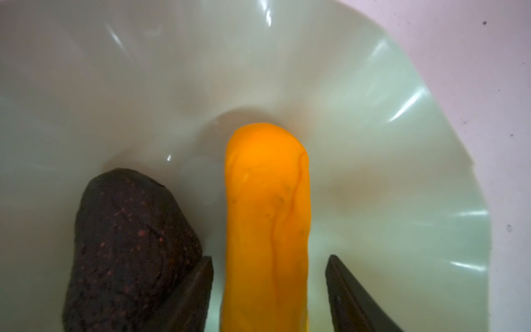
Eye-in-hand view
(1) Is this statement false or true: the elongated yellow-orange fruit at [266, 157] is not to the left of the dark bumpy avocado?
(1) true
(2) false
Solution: (1)
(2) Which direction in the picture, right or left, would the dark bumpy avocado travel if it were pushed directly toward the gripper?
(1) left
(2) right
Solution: (2)
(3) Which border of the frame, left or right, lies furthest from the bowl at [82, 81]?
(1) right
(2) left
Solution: (1)
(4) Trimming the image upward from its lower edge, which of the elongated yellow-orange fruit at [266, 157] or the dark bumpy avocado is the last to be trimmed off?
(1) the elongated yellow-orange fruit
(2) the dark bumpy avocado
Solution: (1)
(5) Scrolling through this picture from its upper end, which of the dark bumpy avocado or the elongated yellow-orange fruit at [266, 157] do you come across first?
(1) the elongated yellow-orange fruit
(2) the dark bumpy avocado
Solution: (1)
